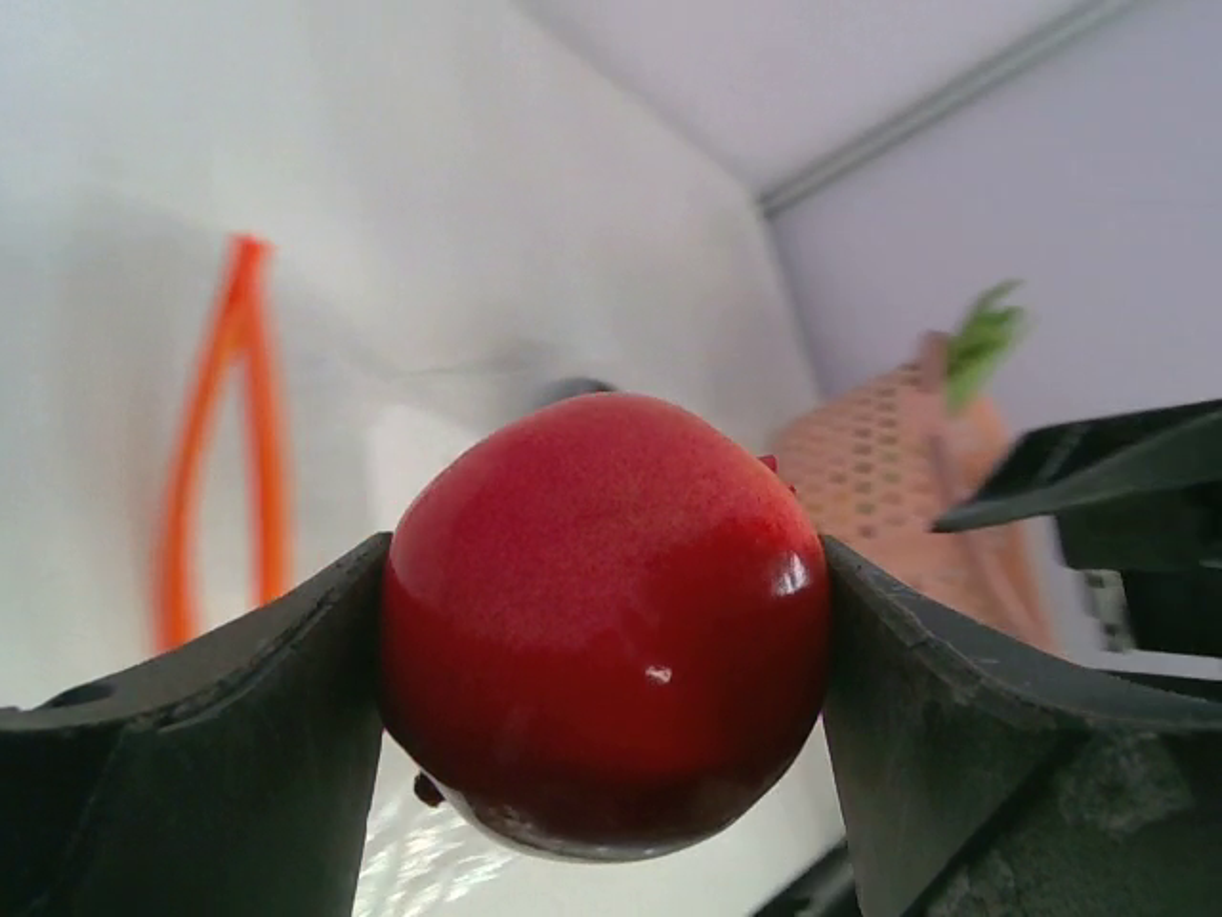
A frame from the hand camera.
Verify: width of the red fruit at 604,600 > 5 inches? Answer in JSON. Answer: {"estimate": false}
